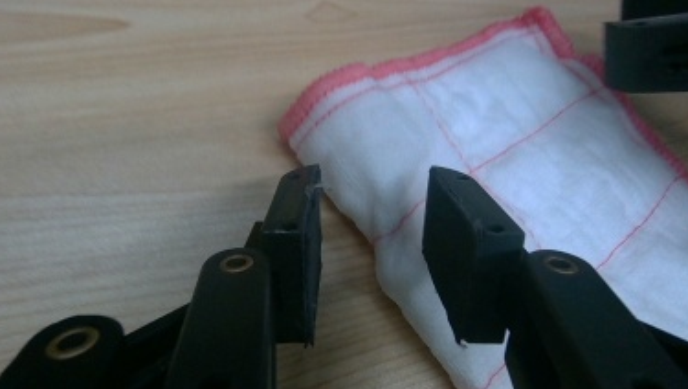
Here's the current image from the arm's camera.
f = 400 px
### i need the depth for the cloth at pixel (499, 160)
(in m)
0.136 meters

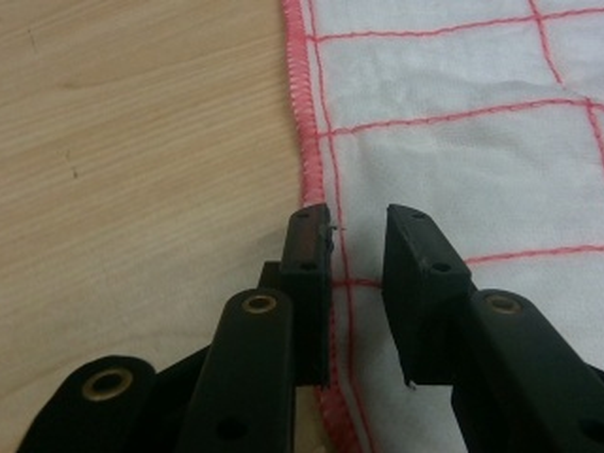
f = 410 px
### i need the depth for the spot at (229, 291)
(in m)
0.115 meters

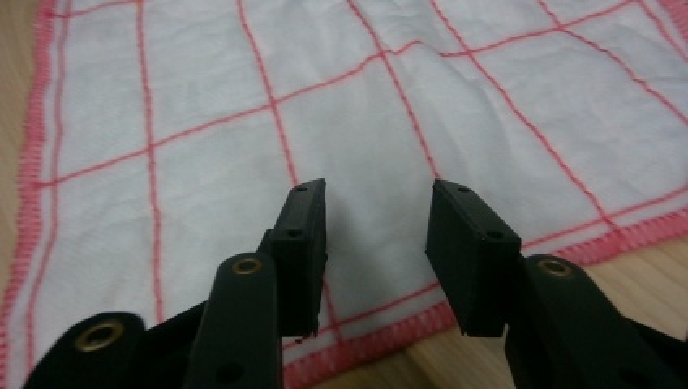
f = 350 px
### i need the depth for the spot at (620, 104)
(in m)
0.158 meters

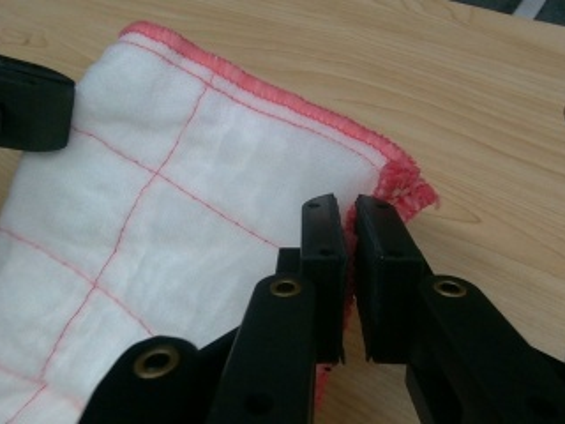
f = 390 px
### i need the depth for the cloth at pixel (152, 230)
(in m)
0.121 meters

